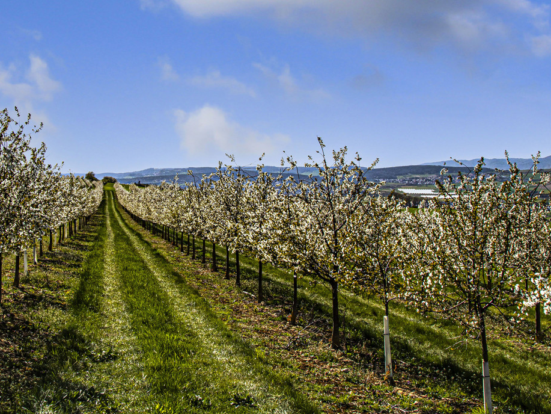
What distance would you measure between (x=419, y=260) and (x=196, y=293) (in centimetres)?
1181

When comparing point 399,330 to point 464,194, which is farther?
point 399,330

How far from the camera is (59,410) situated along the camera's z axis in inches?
369

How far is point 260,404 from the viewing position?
433 inches

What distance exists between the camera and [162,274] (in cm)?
2724

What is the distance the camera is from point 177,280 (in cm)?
2574

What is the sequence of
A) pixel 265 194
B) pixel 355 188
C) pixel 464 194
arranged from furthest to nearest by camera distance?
pixel 265 194 > pixel 355 188 > pixel 464 194

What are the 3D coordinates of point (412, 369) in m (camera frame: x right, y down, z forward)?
(3.81, 4.70, 14.65)

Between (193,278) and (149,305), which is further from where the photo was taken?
(193,278)

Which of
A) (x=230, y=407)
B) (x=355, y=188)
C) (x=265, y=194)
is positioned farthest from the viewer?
(x=265, y=194)

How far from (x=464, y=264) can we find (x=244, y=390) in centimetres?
605

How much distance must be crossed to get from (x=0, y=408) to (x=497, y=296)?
1130 cm

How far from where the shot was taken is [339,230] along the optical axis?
52.3 ft

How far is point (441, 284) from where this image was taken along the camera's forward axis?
497 inches

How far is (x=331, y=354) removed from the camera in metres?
15.2

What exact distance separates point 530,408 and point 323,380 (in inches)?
187

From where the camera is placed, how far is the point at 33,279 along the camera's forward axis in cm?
2206

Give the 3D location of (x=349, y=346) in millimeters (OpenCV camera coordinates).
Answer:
(2274, 4599, 16200)

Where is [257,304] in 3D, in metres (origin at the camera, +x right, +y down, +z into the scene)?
(-0.98, 4.46, 21.60)

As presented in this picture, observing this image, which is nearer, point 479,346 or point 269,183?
point 479,346

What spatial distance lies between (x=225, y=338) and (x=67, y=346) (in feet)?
17.0

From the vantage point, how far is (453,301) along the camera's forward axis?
1297cm

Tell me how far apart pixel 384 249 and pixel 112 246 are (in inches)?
1194
